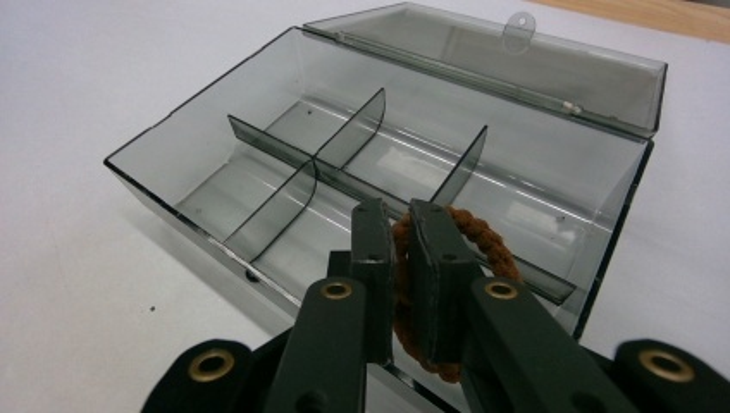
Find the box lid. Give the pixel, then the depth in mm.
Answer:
[481,52], 249 mm

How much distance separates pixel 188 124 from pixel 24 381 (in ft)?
0.404

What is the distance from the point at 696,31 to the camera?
0.276m

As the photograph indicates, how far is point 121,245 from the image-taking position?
0.600 feet

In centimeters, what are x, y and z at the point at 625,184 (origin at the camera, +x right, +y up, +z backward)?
(9.4, 0.8, -13.3)

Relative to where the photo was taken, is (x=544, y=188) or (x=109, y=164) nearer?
(x=109, y=164)

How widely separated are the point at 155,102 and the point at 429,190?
0.195m

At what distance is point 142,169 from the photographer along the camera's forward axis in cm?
16.7

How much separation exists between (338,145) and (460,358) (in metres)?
0.127

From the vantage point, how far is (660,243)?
0.523 ft

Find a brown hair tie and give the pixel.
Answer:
(491, 241)

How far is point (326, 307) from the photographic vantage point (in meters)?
0.066

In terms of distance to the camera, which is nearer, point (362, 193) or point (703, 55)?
point (362, 193)

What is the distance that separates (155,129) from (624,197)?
0.187 m

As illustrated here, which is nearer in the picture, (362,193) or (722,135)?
(362,193)

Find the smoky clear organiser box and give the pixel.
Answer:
[173, 147]

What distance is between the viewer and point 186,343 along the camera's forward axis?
0.150m

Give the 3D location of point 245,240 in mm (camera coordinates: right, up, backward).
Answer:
(-49, -14, -156)

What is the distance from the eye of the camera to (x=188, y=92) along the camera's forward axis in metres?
0.255

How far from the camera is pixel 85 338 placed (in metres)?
0.155
